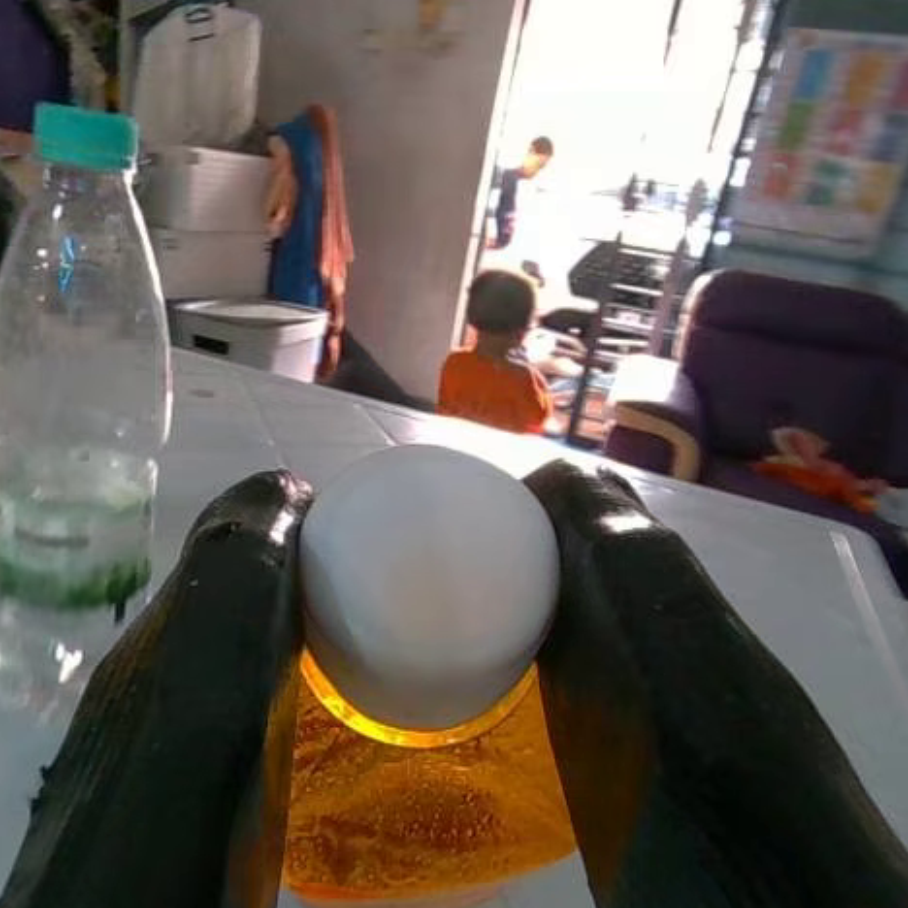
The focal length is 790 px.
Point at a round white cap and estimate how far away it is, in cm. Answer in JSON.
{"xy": [427, 550], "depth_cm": 7.8}
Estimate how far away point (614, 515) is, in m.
0.078
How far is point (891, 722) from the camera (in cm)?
35.7
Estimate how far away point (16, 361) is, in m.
0.225
